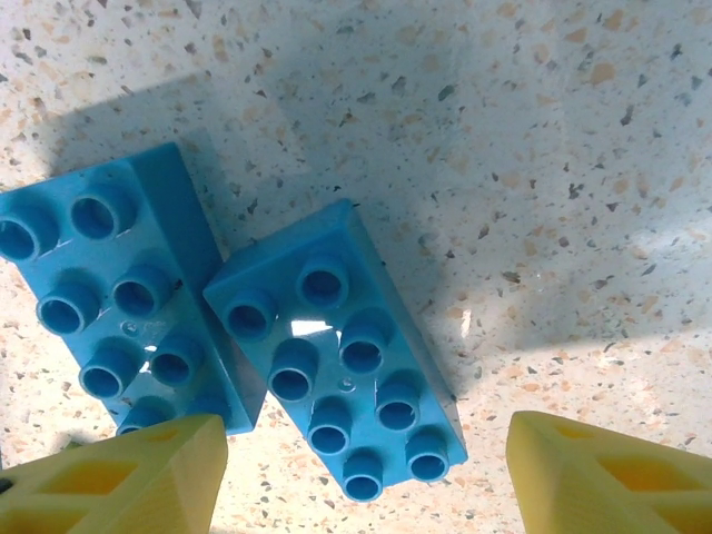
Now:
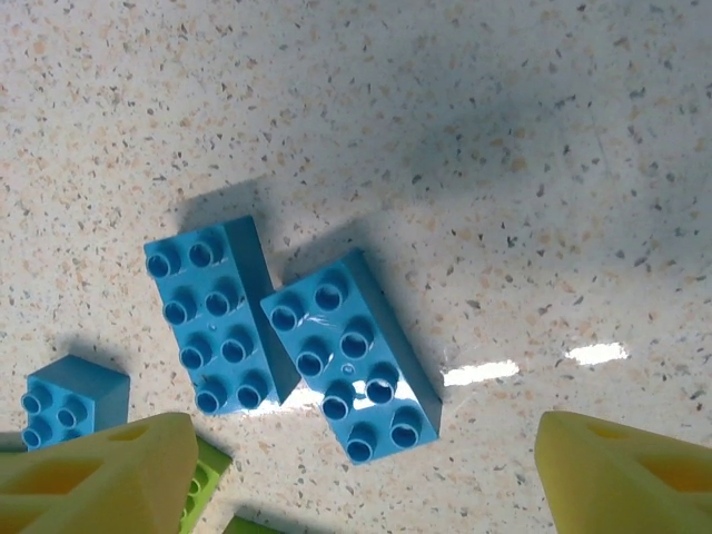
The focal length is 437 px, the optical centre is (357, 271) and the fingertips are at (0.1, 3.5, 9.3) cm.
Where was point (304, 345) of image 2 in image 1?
[281, 356]
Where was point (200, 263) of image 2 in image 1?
[96, 230]
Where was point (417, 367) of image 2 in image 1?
[431, 364]
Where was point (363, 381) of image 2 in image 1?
[368, 397]
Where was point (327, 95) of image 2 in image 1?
out of view
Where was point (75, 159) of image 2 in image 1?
out of view
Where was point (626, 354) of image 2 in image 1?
[693, 333]
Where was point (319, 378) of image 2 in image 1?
[305, 401]
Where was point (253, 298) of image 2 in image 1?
[194, 284]
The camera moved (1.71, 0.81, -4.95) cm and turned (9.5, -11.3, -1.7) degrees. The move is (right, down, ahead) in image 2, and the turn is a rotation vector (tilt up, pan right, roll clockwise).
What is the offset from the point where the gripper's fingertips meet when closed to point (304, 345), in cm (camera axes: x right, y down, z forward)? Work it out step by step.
Same point in image 1: (281, 356)
Lens distortion: small
Corrected for the turn = (281, 356) rotated by (-9.5, 11.3, 1.7) degrees = (363, 432)
Disparity in y = 432 - 345 = 87 px
Pixels from centre = 432 - 271 = 161 px
Depth = (focal length * move down - pixels from centre * move ahead) / disparity = (437 * 0.81 - 161 * (-4.95)) / 87 = (353.97 - (-796.95)) / 87 = 1150.92 / 87 = 13.2 cm
Right of the camera = (x - centre x) * depth / focal length = (304 - 357) * 13.2 / 437 = -1.6 cm
Down from the camera = (y - centre y) * depth / focal length = (345 - 271) * 13.2 / 437 = 2.2 cm
Offset = (right, down, depth) - fingertips = (-1.6, 2.2, 13.2) - (0.1, 3.5, 9.3) = (-1.7, -1.3, 3.9) cm
Between the fingers? no
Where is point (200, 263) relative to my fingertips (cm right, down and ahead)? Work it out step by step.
Same point in image 1: (96, 230)
Lens distortion: small
Corrected for the turn = (96, 230) rotated by (-9.5, 11.3, 1.7) degrees = (203, 297)
Disparity in y = 297 - 263 = 34 px
Pixels from centre = 297 - 271 = 26 px
Depth = (focal length * move down - pixels from centre * move ahead) / disparity = (437 * 0.81 - 26 * (-4.95)) / 34 = (353.97 - (-128.7)) / 34 = 482.67 / 34 = 14.2 cm
Right of the camera = (x - centre x) * depth / focal length = (200 - 357) * 14.2 / 437 = -5.1 cm
Down from the camera = (y - centre y) * depth / focal length = (263 - 271) * 14.2 / 437 = -0.3 cm
Offset = (right, down, depth) - fingertips = (-5.1, -0.3, 14.2) - (0.1, 3.5, 9.3) = (-5.2, -3.8, 4.9) cm
Between the fingers? no
